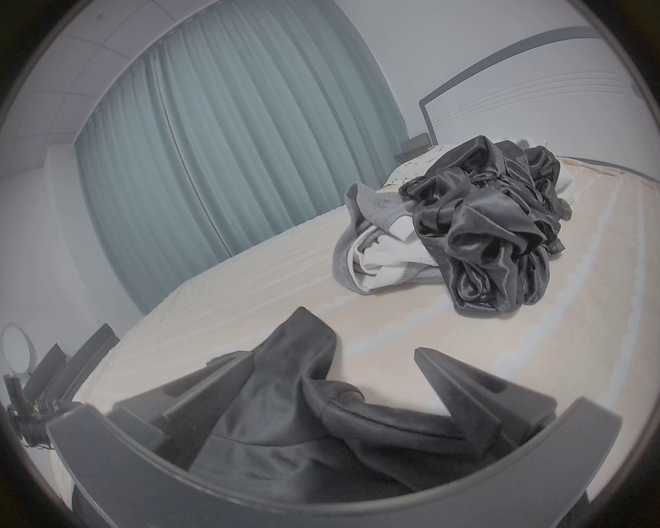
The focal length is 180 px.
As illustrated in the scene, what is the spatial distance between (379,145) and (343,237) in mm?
1372

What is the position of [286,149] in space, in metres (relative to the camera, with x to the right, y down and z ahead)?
(-0.312, -0.822, 1.125)

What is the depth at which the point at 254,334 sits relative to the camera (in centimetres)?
21.9

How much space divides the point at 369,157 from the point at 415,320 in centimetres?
142.9

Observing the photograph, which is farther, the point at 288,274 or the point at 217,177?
the point at 217,177

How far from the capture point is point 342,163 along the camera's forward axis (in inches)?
47.52

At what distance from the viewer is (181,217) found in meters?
1.197

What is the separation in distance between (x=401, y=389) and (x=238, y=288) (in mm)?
430

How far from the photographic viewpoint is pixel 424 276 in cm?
16.3

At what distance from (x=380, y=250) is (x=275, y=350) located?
0.145 metres

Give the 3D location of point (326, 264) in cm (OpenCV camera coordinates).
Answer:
(-0.6, 0.1, 32.7)

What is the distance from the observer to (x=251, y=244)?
4.440 ft

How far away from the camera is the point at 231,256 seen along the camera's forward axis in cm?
137.0

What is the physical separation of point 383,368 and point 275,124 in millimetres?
1486

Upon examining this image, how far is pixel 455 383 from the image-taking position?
53 millimetres

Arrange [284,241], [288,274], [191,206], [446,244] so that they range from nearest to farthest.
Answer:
[446,244] < [288,274] < [284,241] < [191,206]

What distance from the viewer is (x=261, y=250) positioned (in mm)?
767

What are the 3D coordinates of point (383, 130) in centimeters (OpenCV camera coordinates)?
(41.6, -104.5, 116.2)

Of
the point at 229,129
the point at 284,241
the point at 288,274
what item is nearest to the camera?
the point at 288,274

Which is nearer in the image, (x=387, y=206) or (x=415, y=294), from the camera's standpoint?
(x=415, y=294)

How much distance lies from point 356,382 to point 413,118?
151.7 cm

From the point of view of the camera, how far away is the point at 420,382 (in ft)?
0.316

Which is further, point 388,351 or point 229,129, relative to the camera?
point 229,129
